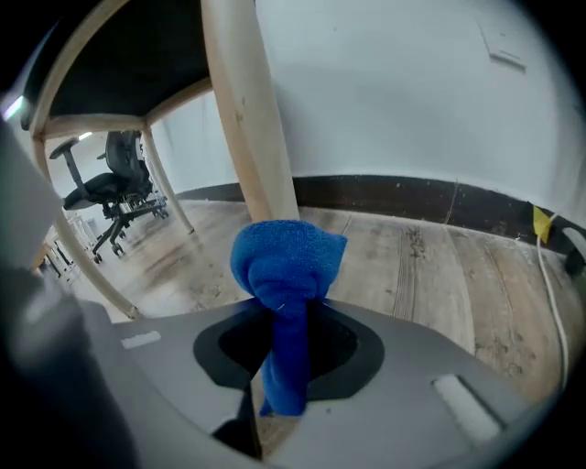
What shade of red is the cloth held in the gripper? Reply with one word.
Blue

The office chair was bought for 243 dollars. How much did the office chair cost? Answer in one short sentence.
The office chair cost 243 dollars.

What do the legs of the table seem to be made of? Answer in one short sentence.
The table legs seem to be made of light-coloured wood.

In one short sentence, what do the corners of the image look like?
The corners are dark, as if seen through a round fisheye lens.

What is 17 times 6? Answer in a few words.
It is 102

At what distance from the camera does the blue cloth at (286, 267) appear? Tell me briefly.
The camera is 0.086 metres from the blue cloth at (286, 267).

